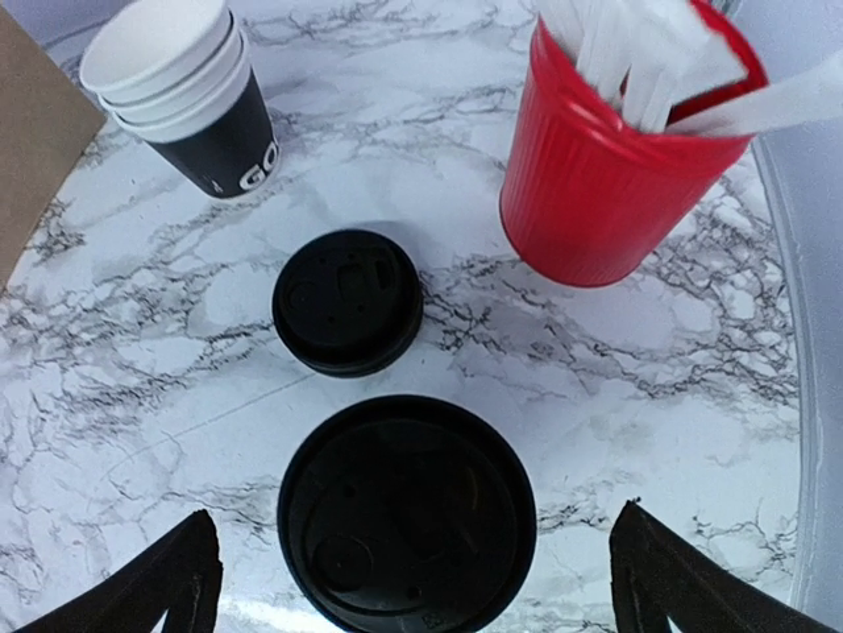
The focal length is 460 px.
To get to the brown paper bag at (48, 119), which way along the depth axis does the red cup at (598, 190) move, closer to the camera or farther from it?
farther

If the camera stays put, does the brown paper bag at (48, 119) need to go right or left to end up horizontally centred?
right

if the gripper shifts left, is it moving toward the red cup at (598, 190)?
no

